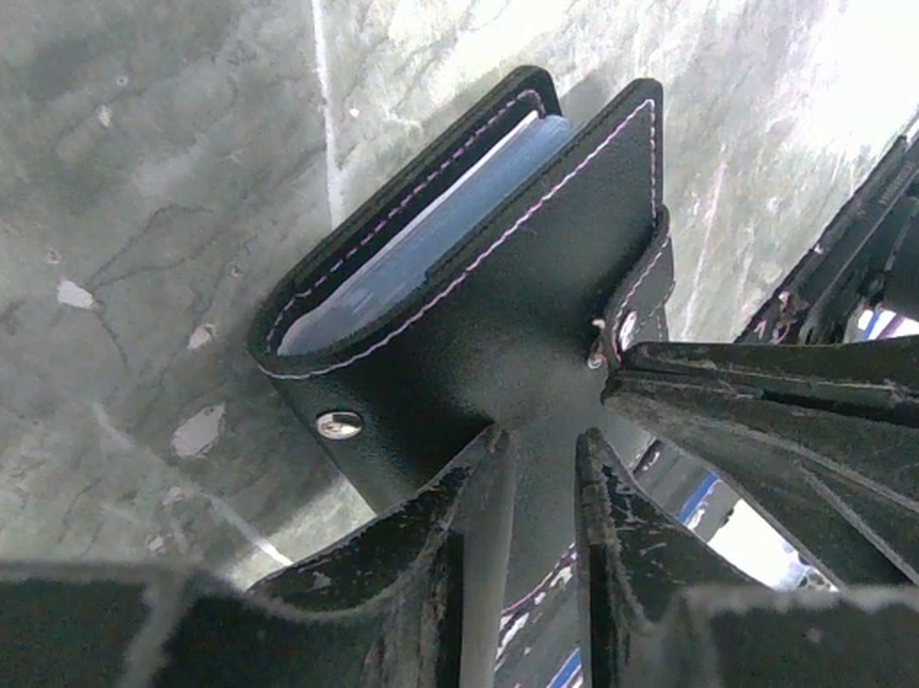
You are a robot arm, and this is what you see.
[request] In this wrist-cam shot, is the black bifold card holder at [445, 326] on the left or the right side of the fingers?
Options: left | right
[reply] left
